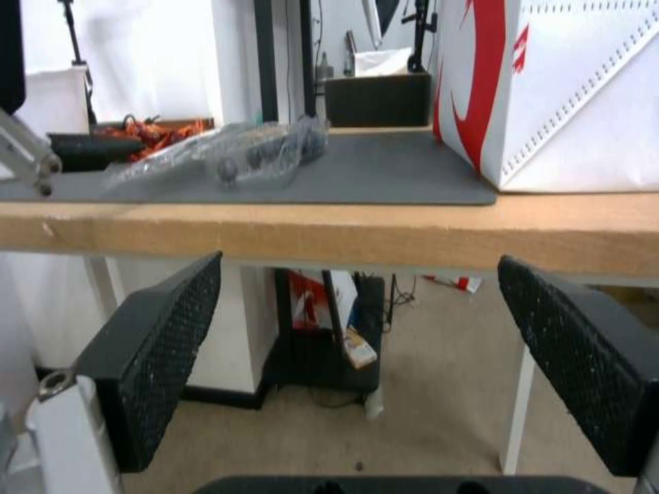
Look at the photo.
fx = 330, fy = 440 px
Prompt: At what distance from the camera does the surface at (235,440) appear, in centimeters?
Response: About 108.7cm.

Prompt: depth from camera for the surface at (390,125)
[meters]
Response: About 0.717m.

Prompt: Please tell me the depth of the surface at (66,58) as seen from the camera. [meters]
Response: About 0.942m.

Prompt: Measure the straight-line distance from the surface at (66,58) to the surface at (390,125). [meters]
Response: About 0.938m.

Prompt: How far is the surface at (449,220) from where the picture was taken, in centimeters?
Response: About 22.2cm.

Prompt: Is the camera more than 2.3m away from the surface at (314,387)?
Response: No.

